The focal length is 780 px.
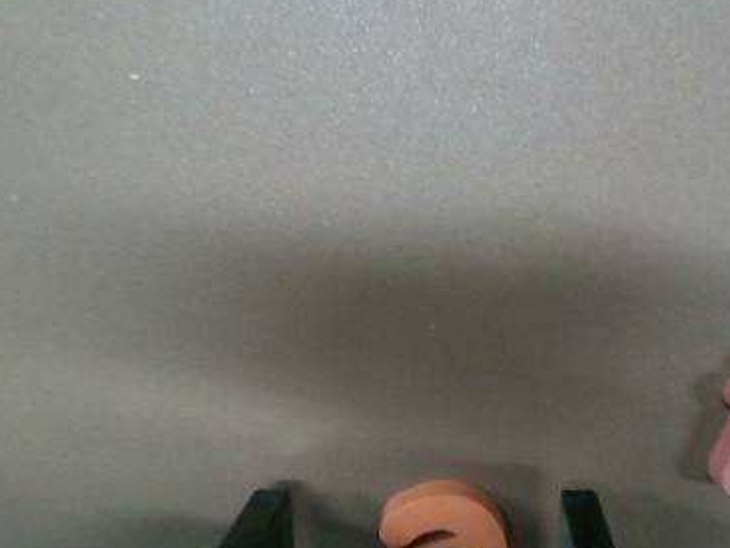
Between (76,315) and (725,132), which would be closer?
(725,132)

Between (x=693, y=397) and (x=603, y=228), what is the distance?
4.1 centimetres

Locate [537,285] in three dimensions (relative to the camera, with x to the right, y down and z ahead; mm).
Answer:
(35, 2, 154)

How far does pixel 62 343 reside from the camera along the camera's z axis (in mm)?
166

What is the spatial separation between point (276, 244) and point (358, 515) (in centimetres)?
6.0

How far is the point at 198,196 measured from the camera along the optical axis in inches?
6.21

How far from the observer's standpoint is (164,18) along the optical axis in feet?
0.499

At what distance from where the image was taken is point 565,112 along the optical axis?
0.147 m

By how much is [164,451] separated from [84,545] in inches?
1.07

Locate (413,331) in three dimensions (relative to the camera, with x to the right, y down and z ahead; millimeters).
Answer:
(10, 12, 158)

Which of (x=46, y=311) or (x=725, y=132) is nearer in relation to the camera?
(x=725, y=132)

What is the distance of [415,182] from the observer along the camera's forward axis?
153 mm

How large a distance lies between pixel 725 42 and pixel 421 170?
2.55 inches

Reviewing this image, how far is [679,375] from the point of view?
0.506 feet

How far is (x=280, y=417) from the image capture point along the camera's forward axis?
0.165 metres

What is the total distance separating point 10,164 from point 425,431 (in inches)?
3.86

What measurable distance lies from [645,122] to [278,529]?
0.107 m

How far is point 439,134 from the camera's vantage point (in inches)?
5.93

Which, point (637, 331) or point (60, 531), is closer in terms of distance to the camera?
point (637, 331)

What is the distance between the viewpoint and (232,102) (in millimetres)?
154

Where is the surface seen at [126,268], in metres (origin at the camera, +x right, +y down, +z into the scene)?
(-0.047, -0.001, 0.162)
